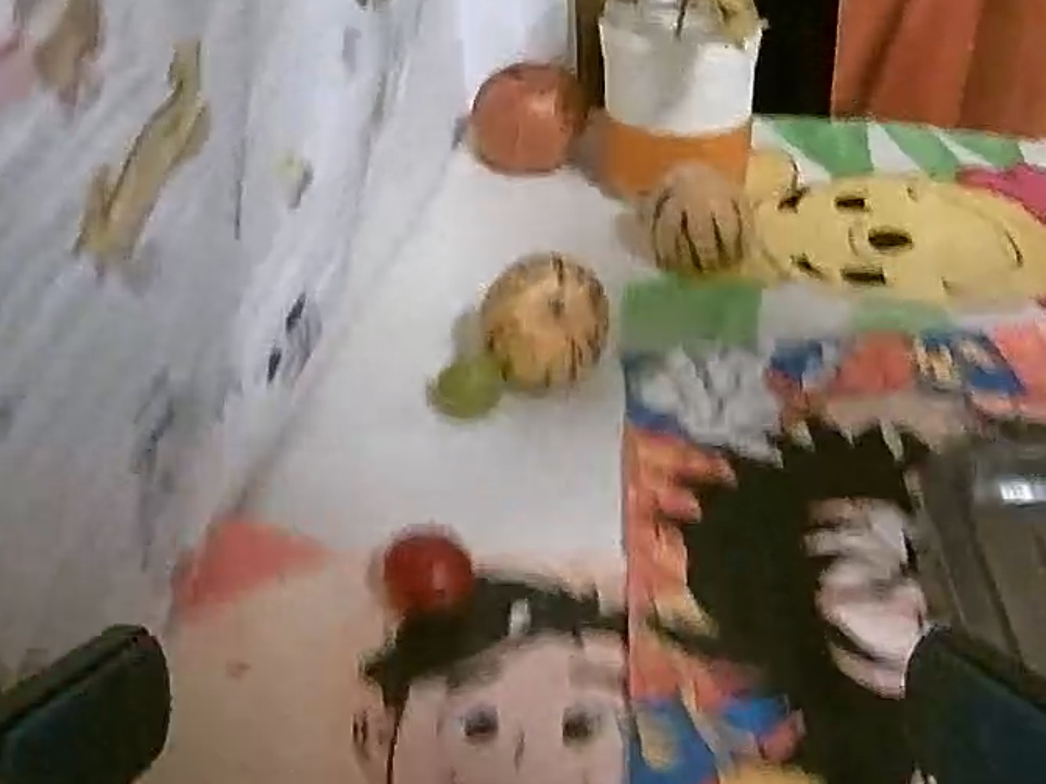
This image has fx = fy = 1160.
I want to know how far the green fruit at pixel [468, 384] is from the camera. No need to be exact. 45 cm.
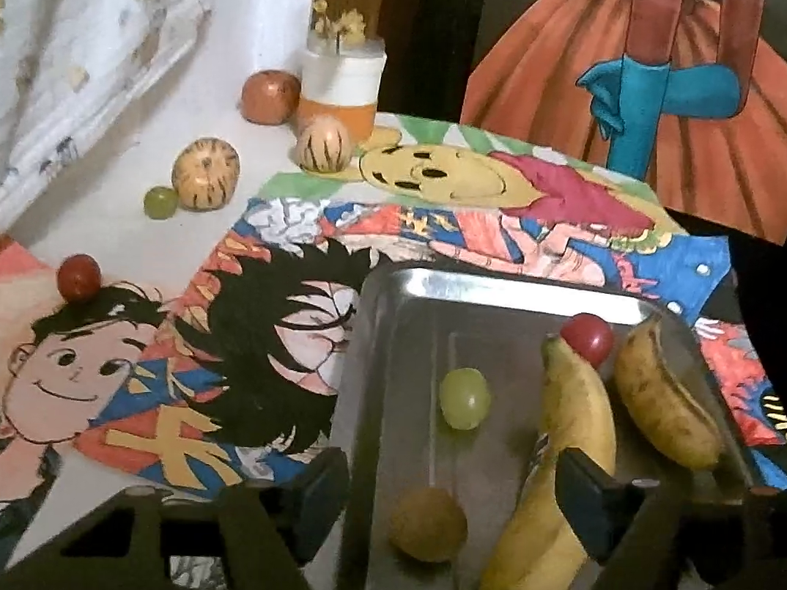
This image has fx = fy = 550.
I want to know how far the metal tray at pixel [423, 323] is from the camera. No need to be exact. 31 cm.
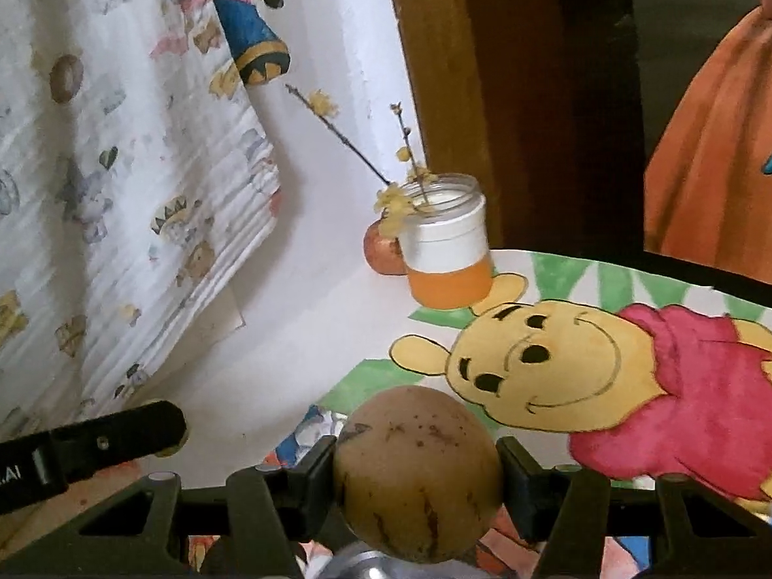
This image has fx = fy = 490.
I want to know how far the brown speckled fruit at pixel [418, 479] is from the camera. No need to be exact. 11 cm.
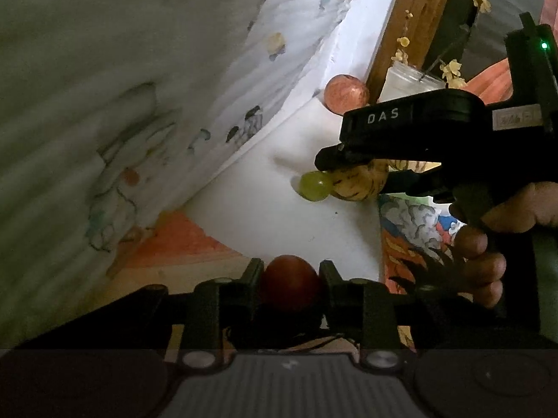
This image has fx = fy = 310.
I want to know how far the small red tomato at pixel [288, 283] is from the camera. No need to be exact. 14 cm.
